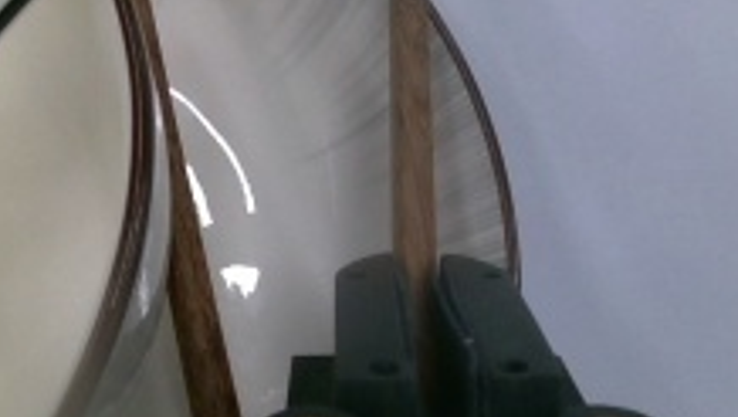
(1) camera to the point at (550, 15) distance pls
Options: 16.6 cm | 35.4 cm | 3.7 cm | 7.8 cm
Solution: 16.6 cm
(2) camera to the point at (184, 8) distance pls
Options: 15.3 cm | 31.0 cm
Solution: 15.3 cm
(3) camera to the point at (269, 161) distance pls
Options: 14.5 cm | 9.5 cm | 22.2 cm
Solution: 14.5 cm
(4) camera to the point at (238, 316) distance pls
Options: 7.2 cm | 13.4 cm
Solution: 13.4 cm
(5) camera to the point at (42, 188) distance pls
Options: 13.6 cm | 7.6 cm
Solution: 13.6 cm
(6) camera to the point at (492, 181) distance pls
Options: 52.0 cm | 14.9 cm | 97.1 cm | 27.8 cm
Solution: 14.9 cm
